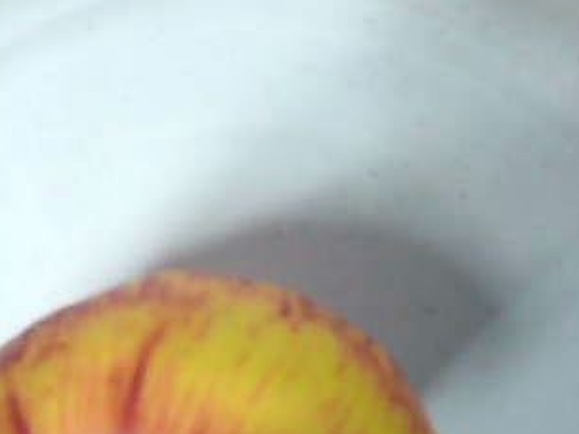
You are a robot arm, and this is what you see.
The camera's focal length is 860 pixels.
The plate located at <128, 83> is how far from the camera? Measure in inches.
5.6 in
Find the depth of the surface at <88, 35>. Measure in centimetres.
14.0 cm
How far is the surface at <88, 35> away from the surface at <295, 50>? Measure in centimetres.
3.4 cm
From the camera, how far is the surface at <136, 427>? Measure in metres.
0.078 m
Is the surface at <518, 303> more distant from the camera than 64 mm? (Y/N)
Y
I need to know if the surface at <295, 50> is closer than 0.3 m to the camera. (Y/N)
Y
